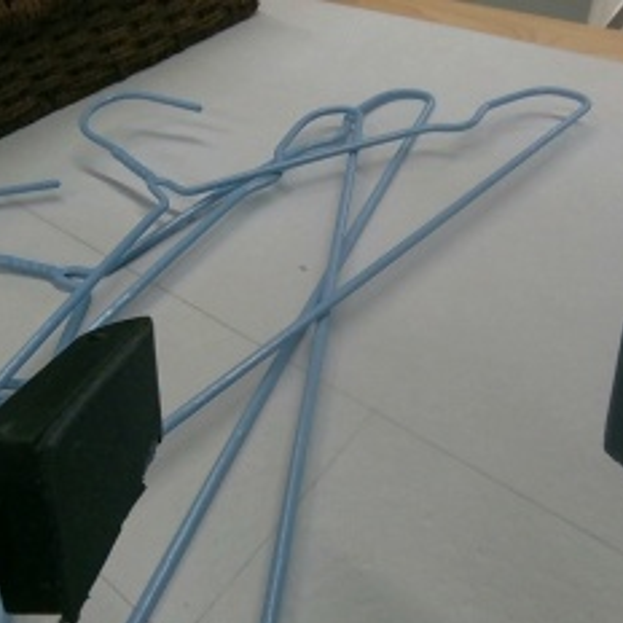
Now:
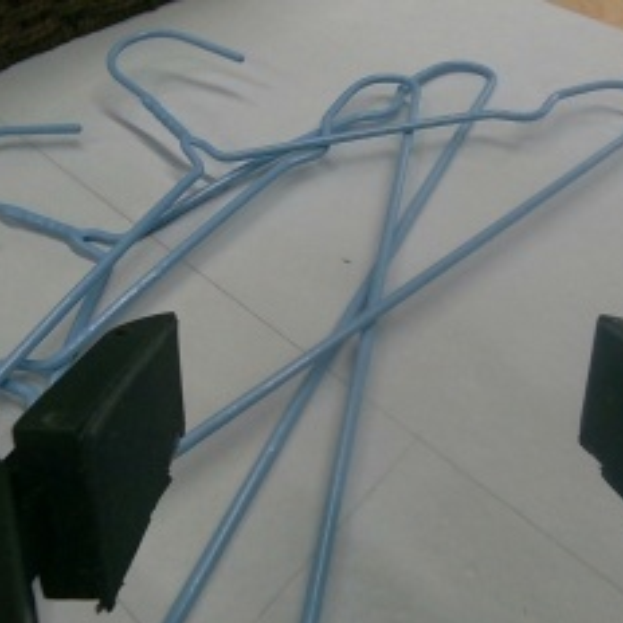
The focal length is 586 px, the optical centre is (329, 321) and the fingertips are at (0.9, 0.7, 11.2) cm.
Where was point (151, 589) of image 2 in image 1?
[131, 565]
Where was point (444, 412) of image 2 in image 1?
[398, 385]
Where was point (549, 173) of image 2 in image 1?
[485, 173]
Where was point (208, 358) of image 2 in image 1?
[179, 362]
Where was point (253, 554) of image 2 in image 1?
[225, 526]
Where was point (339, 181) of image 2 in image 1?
[294, 202]
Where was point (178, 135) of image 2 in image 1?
[145, 177]
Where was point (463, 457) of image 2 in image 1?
[418, 424]
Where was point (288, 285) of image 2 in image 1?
[250, 293]
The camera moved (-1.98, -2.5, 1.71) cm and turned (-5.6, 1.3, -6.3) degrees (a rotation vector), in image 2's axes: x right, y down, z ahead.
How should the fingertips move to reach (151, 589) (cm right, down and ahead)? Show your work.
Match in image 1: (131, 565)
Lens distortion: small
With the camera's turn undone = (131, 565) rotated by (5.6, -1.3, 6.3) degrees = (101, 479)
Parallax in y = 479 - 589 = -110 px
Pixels from centre = 479 - 321 = 158 px
Depth = (focal length * move down - pixels from centre * move ahead) / parallax = (586 * (-2.5) - 158 * 1.71) / (-110) = (-1465 - 270.18) / (-110) = -1735.18 / (-110) = 15.8 cm
Right of the camera = (x - centre x) * depth / focal length = (151 - 329) * 15.8 / 586 = -4.8 cm
Down from the camera = (y - centre y) * depth / focal length = (589 - 321) * 15.8 / 586 = 7.2 cm
From the fingertips = (right, down, depth) - fingertips = (-4.8, 7.2, 15.8) - (0.9, 0.7, 11.2) = (-5.7, 6.5, 4.6) cm
Between the fingers? no
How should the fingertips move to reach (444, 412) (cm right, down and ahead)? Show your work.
Match in image 1: (398, 385)
Lens distortion: small
With the camera's turn undone = (398, 385) rotated by (5.6, -1.3, 6.3) degrees = (380, 334)
Parallax in y = 334 - 412 = -78 px
Pixels from centre = 334 - 321 = 13 px
Depth = (focal length * move down - pixels from centre * move ahead) / parallax = (586 * (-2.5) - 13 * 1.71) / (-78) = (-1465 - 22.23) / (-78) = -1487.23 / (-78) = 19.1 cm
Right of the camera = (x - centre x) * depth / focal length = (444 - 329) * 19.1 / 586 = 3.7 cm
Down from the camera = (y - centre y) * depth / focal length = (412 - 321) * 19.1 / 586 = 3.0 cm
From the fingertips = (right, down, depth) - fingertips = (3.7, 3.0, 19.1) - (0.9, 0.7, 11.2) = (2.8, 2.3, 7.9) cm
Between the fingers? no
